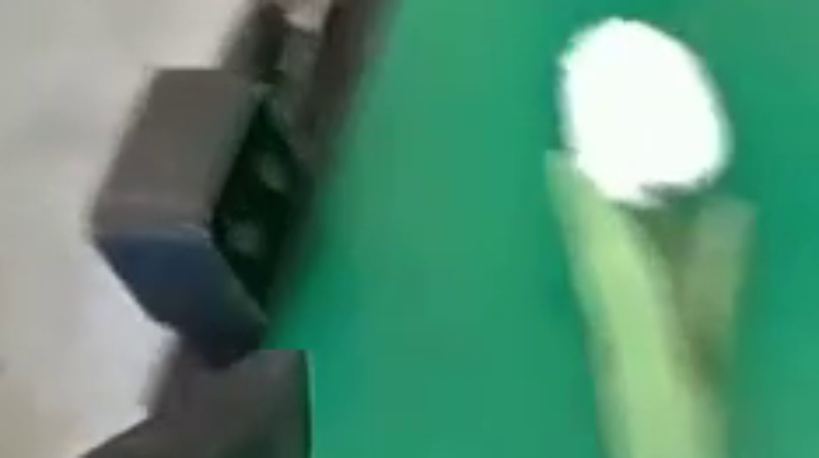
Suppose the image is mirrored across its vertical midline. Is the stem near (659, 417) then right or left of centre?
Left.
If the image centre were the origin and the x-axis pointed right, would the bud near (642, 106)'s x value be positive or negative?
Positive.
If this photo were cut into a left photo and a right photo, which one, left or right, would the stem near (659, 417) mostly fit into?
Right.
